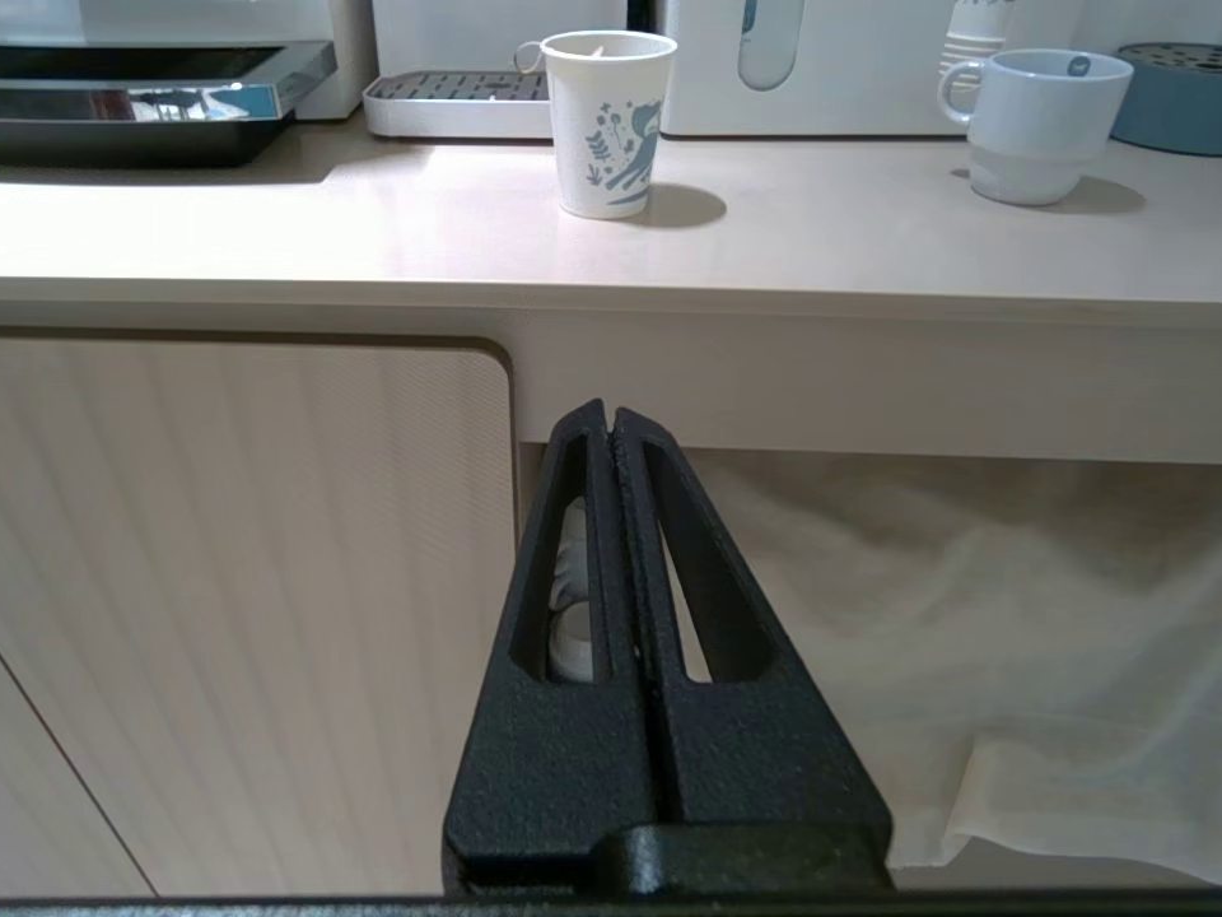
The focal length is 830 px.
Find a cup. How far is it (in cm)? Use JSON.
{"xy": [1043, 112], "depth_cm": 46.5}
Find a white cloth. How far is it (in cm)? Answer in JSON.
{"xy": [1066, 622], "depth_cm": 68.3}
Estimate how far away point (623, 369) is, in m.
0.455
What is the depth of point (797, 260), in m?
0.441
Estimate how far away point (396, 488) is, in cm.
50.1
